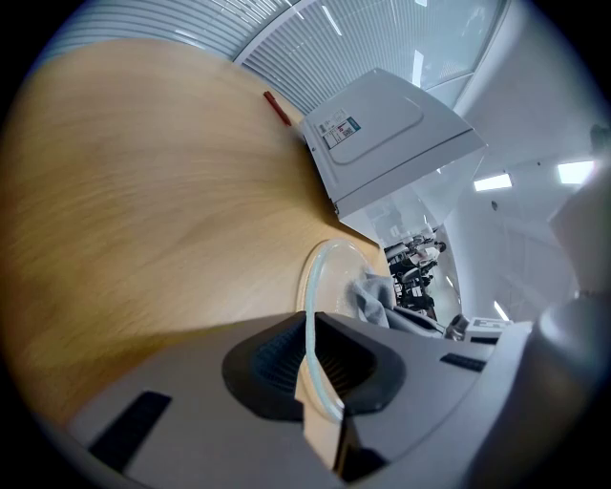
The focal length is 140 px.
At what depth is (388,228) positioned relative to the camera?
1.062 feet

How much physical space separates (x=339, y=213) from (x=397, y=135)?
0.485ft

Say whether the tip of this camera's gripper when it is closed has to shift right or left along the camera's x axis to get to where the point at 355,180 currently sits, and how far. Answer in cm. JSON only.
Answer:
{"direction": "right", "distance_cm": 6.5}

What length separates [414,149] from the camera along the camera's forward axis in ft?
0.47

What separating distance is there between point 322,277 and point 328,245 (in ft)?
0.18

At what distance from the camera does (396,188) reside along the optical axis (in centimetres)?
16.1

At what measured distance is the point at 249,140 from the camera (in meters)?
0.16

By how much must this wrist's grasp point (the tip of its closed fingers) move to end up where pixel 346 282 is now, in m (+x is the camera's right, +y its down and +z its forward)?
(0.047, -0.001, 0.081)

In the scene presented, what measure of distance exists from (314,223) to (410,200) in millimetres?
160

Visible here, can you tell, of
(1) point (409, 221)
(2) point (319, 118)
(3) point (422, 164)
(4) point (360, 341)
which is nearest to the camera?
(4) point (360, 341)

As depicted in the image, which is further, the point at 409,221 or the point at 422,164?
the point at 409,221

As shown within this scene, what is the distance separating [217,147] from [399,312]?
31.8cm

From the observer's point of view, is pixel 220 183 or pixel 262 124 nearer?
pixel 220 183

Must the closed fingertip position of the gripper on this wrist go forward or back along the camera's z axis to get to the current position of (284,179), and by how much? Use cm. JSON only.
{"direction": "forward", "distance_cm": 7.5}

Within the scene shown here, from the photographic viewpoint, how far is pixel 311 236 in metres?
0.18

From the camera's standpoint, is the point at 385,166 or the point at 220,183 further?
the point at 385,166

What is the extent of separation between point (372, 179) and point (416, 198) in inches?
3.50

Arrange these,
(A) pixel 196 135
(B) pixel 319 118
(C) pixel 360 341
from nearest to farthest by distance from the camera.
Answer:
(C) pixel 360 341 → (A) pixel 196 135 → (B) pixel 319 118

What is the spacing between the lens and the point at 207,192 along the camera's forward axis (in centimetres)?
9.4

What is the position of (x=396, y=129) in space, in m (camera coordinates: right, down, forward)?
(0.133, -0.169, 0.159)

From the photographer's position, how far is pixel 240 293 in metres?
0.09

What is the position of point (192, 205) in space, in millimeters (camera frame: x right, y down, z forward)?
(-77, -26, 82)

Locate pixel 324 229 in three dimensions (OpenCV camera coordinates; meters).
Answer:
(0.027, -0.021, 0.215)

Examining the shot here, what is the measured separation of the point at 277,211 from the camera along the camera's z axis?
5.84 inches

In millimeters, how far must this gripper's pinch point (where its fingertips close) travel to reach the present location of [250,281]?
56

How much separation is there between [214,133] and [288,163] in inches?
4.69

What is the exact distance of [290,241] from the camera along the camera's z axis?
0.15 m
